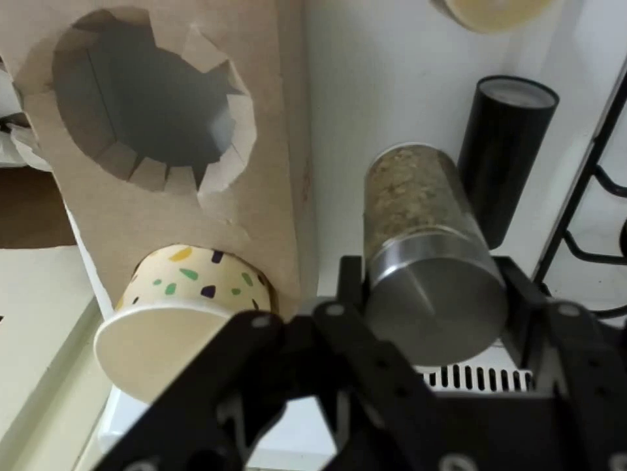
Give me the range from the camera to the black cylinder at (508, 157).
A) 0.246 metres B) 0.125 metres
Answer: A
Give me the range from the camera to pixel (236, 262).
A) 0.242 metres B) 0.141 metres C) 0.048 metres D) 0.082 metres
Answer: A
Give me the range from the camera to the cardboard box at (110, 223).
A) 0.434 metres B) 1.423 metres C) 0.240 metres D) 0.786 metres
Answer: C
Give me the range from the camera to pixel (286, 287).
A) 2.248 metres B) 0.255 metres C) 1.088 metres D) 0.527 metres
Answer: B
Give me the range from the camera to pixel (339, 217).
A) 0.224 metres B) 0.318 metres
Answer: B
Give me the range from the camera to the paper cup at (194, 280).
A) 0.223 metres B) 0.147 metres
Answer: A
